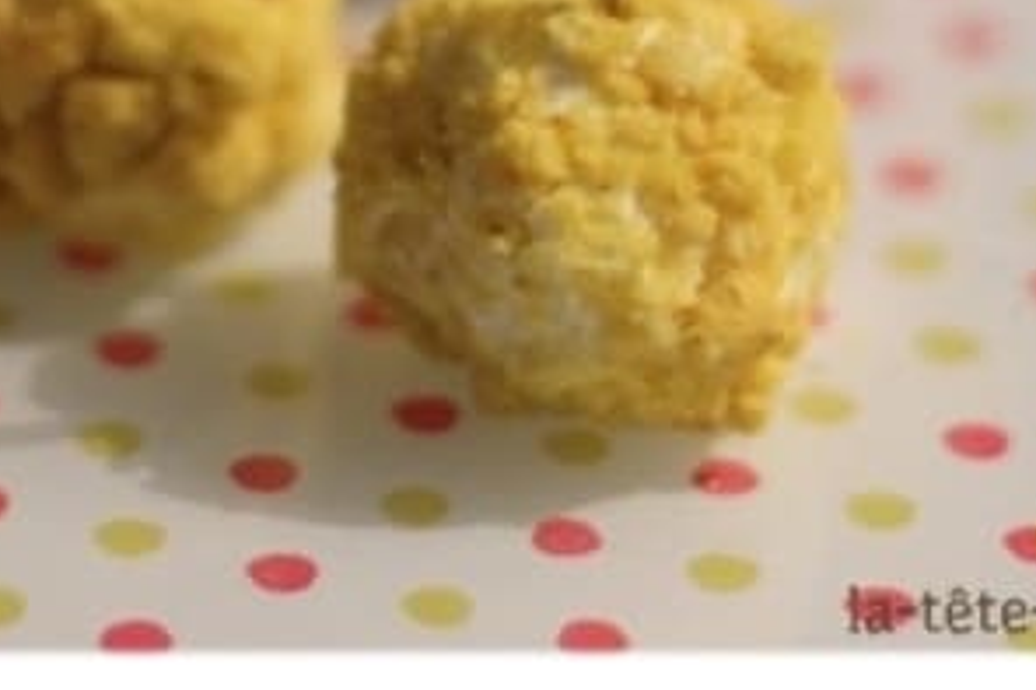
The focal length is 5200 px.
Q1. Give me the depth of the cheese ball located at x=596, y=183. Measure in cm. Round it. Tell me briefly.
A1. 26 cm.

